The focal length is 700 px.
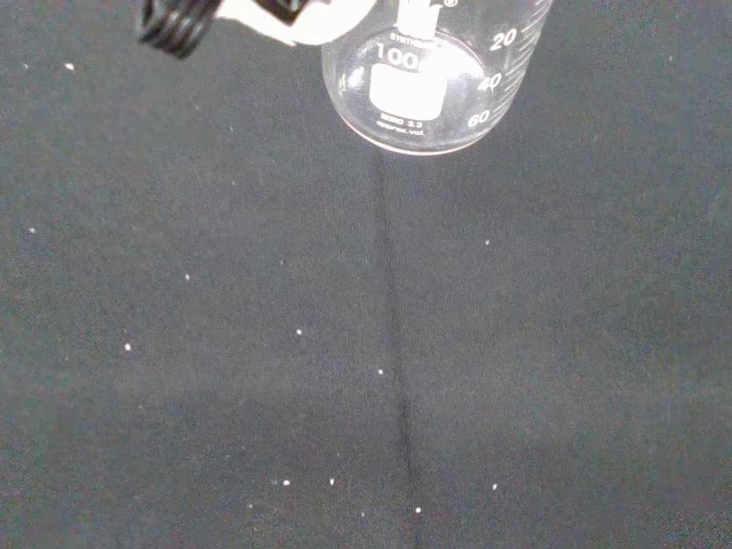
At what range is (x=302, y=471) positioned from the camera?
0.747 ft

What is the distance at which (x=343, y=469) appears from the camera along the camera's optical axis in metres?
0.230

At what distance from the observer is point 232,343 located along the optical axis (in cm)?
24.8

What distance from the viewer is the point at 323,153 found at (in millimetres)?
304

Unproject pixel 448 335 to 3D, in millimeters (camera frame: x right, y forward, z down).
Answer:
(30, 265, 23)

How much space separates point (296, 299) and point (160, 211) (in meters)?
0.065

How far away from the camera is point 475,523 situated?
0.748 feet

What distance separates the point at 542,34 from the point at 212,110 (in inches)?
7.21

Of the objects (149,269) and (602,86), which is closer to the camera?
(149,269)

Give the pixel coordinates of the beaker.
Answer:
[426,74]

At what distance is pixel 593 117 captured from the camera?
0.346 metres

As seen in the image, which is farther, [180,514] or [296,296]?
[296,296]

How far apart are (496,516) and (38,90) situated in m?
0.248

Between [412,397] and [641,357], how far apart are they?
0.311ft

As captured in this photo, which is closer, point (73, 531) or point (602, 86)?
point (73, 531)

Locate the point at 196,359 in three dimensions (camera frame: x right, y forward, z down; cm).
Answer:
(-6.0, 24.3, 2.9)

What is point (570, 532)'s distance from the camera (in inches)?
9.12

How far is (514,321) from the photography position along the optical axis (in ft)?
0.896
